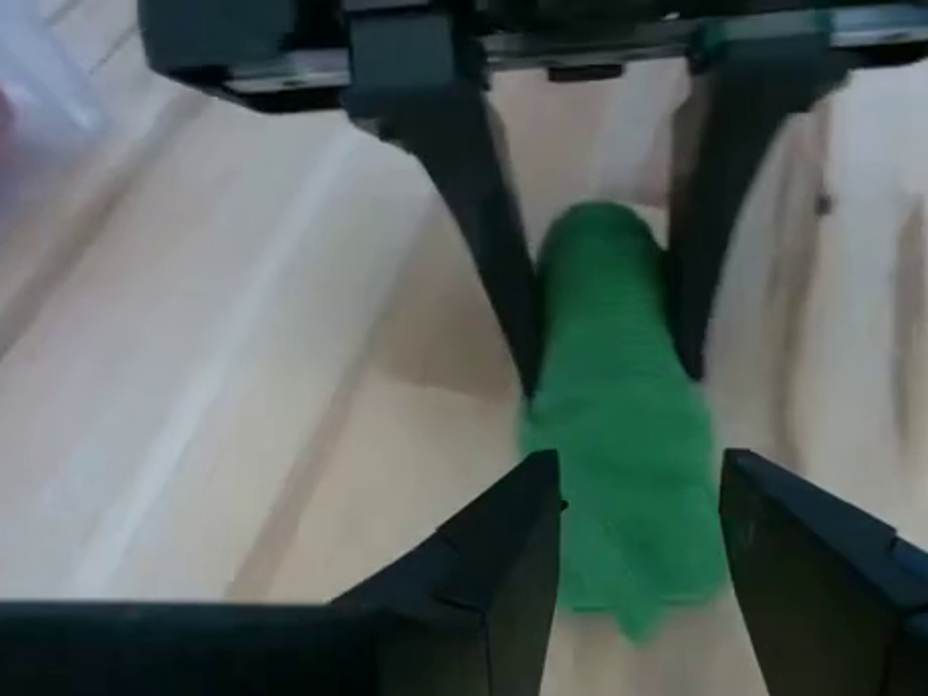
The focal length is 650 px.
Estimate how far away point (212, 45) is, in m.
0.125
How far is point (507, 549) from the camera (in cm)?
7.1
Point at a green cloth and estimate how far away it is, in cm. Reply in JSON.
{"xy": [618, 412], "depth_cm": 14.3}
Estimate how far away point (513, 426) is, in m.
0.183
